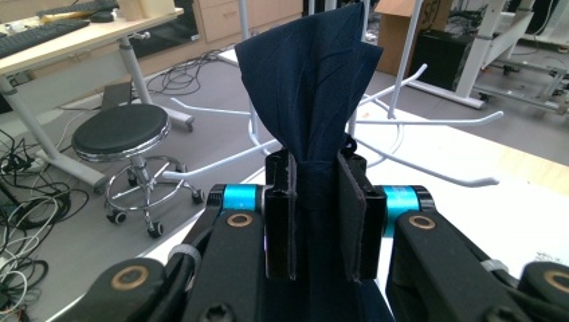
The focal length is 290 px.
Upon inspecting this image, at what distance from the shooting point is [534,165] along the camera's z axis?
18.56 inches

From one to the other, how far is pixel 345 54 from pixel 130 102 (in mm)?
2129

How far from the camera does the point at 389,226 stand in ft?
0.259

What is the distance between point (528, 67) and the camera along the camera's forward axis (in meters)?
2.001

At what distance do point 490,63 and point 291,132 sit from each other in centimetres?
262.0

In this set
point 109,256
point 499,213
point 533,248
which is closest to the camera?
point 533,248

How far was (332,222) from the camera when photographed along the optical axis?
0.090 meters

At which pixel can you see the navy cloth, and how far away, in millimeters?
(316, 87), 86 millimeters

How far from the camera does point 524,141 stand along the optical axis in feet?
4.990

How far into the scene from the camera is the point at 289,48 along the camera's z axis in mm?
85

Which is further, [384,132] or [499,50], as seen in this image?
[499,50]

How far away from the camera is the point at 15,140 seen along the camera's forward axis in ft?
5.697

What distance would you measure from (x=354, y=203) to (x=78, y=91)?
6.020 feet

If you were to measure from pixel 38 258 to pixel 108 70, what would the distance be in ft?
3.259

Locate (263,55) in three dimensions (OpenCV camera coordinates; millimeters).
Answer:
(-6, -31, 86)

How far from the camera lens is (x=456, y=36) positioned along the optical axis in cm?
179.2

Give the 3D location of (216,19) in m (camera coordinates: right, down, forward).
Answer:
(-0.612, -1.272, 2.609)

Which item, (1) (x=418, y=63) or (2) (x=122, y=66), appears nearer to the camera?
(2) (x=122, y=66)
